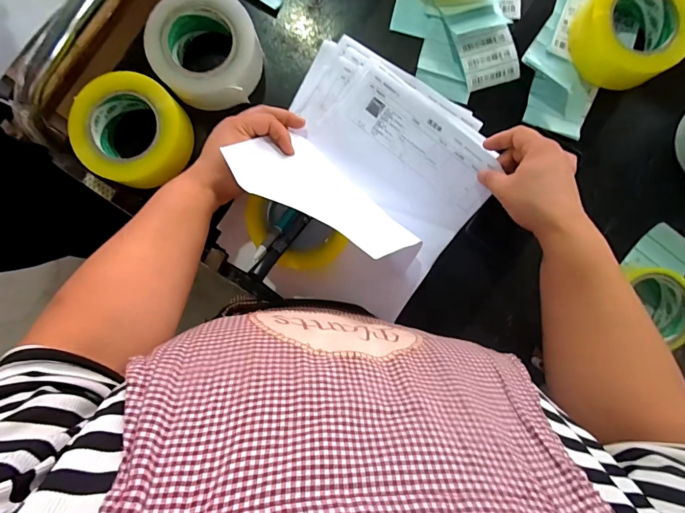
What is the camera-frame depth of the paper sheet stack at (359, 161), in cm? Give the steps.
Edge pixels: (424, 83), (269, 287)
Physical size across the line of sight: about 28.6 cm
Size in the image = sqrt((424 - 269)^2 + (287 - 83)^2) = 256 px
Focal length: about 380 px
Distance from the camera = focal length * physical size / size in the image = 380 * 28.6 / 256 = 42.5 cm
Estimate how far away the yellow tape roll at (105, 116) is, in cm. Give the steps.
Edge pixels: (67, 129), (193, 130)
Physical size across the line of sight: about 14.8 cm
Size in the image = sqrt((193 - 67)^2 + (130 - 129)^2) = 126 px
Distance from the camera = focal length * physical size / size in the image = 380 * 14.8 / 126 = 44.6 cm
